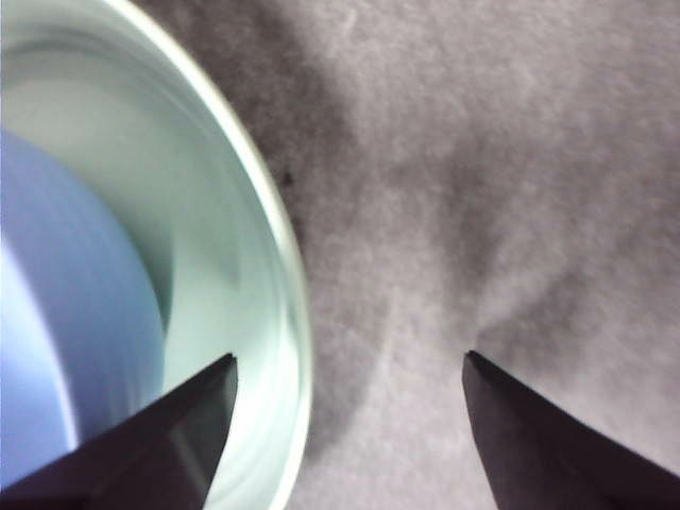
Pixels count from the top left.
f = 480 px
TCP centering move for the blue bowl at <64, 320> (cm; count right and down as positive): (-5.5, -2.8)
left or right from the jaws to the green plate at <228, 227>: left
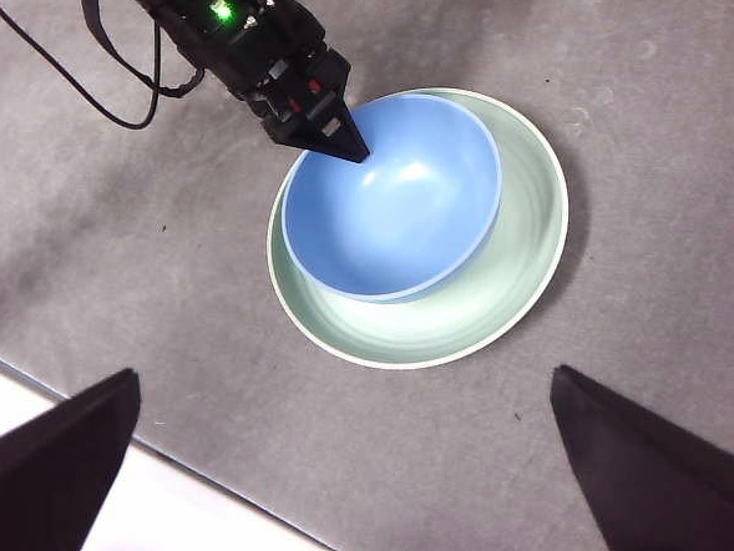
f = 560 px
left or right from the jaws to the plate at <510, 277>: right
